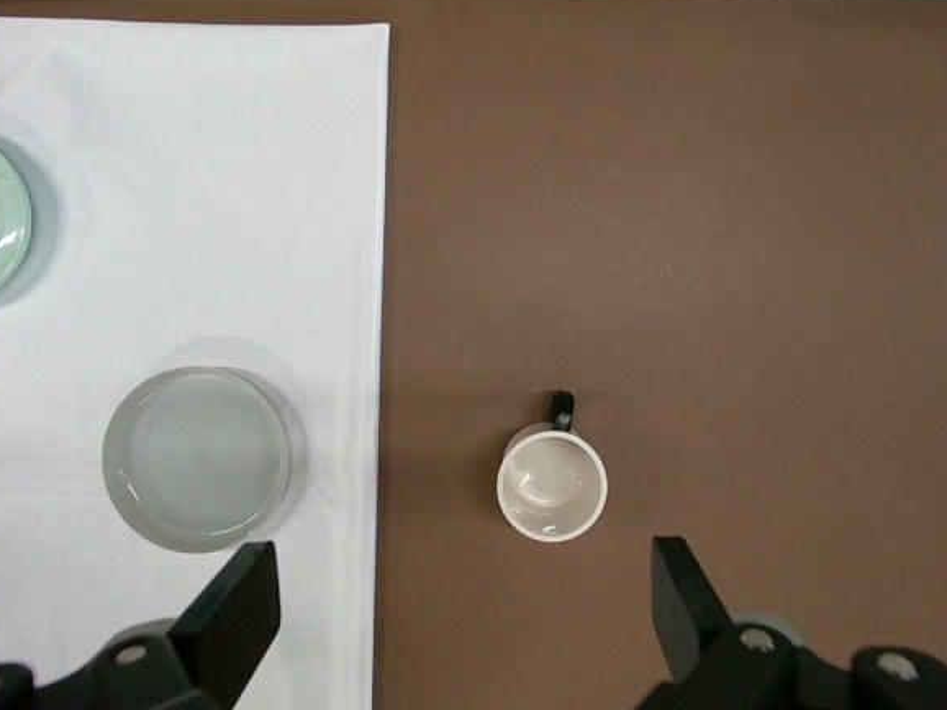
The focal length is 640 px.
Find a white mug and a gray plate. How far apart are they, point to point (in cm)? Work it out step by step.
White mug: pixel (551, 482), depth ≈ 62.8 cm
Gray plate: pixel (195, 459), depth ≈ 63.7 cm
Offset across the image ≈ 35.9 cm
Depth offset = 63.7 − 62.8 = 0.9 cm
Total distance = √(offset across the image² + depth offset²) = √(35.9² + 0.9²) = 35.9 cm
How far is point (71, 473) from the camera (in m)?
0.642
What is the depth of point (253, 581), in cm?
13.4
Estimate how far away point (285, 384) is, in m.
0.636
